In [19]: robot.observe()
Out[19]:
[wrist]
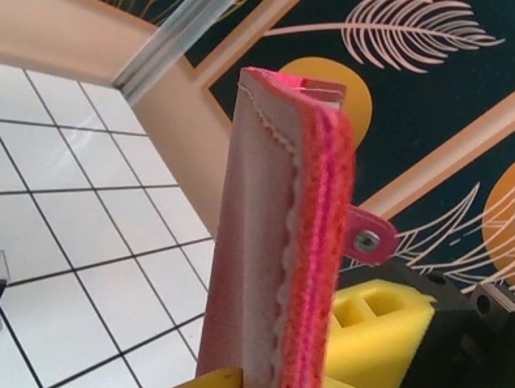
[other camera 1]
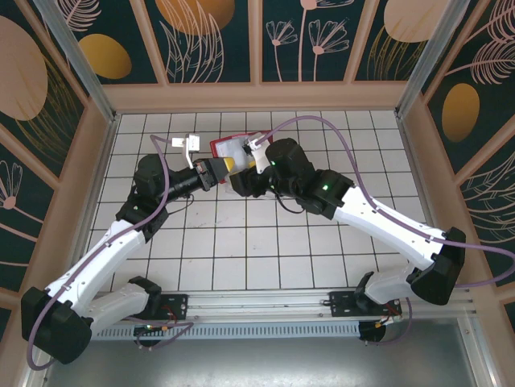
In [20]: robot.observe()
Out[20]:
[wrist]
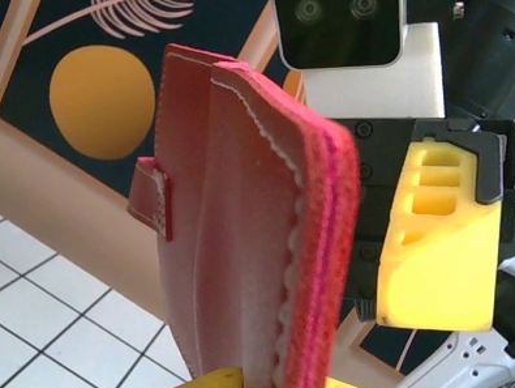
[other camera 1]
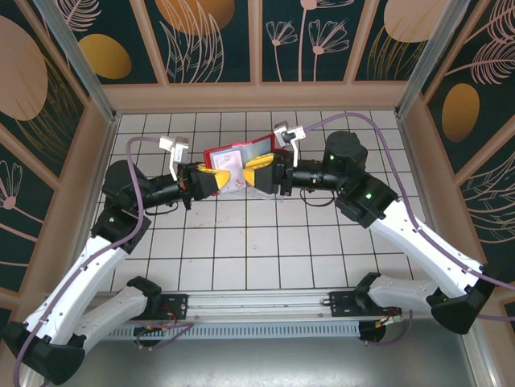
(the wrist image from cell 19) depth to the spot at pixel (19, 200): 53.5 centimeters
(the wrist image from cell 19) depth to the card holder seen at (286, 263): 5.5 centimeters
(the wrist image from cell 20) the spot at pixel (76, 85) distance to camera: 81.1 centimeters
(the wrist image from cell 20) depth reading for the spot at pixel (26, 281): 70.6 centimeters
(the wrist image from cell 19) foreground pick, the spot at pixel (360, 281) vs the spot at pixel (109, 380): the spot at pixel (360, 281)
